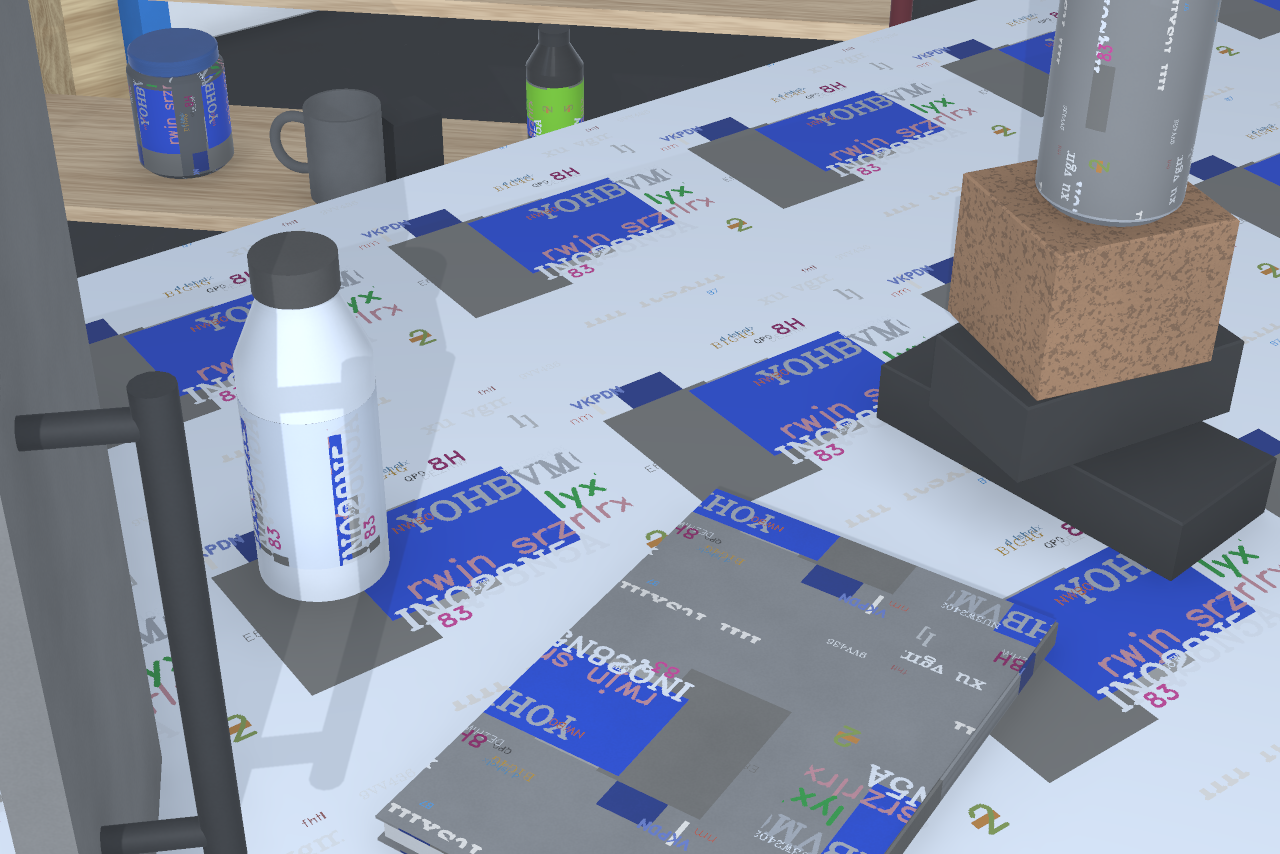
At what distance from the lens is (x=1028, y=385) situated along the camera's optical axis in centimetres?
72.1

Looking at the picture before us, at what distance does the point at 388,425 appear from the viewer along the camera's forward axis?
0.809m

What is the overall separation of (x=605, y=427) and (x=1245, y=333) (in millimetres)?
290

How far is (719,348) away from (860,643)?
21.0 centimetres

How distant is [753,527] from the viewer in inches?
29.06

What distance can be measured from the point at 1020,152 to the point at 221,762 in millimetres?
642

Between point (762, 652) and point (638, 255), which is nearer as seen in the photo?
point (762, 652)

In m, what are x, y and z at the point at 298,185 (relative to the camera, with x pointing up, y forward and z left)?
(0.225, 1.853, 0.319)

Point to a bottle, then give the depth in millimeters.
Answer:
(310, 425), 674 millimeters

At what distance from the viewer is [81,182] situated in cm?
185.4

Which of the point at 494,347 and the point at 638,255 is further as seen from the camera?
the point at 638,255

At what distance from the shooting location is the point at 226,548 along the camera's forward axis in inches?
29.23

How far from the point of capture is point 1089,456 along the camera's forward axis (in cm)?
74.6

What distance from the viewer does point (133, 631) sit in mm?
602

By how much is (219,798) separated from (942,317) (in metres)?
0.475

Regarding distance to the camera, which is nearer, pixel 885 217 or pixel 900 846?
pixel 900 846

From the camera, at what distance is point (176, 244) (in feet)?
7.334

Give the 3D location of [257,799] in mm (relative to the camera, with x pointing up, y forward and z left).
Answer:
(-119, 637, 123)
